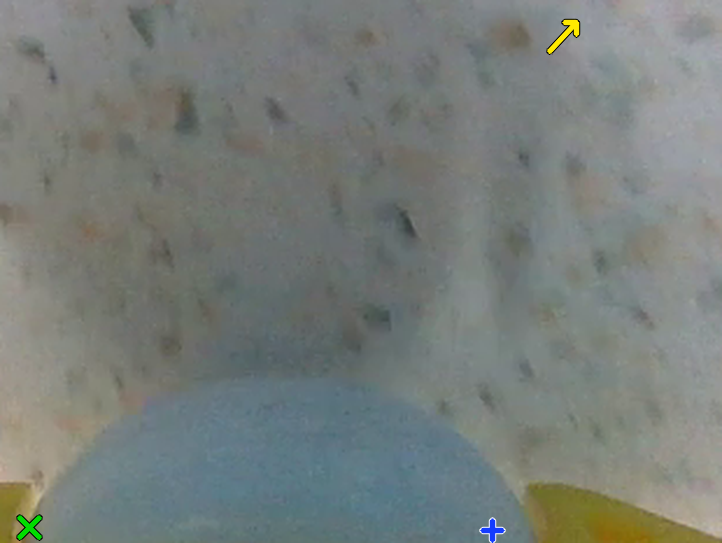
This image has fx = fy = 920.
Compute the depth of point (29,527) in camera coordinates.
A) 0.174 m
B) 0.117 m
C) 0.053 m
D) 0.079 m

D

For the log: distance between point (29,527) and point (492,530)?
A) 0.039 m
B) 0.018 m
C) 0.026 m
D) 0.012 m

A

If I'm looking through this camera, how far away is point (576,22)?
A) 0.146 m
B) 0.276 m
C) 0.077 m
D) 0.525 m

C

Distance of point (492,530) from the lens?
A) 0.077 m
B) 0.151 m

A

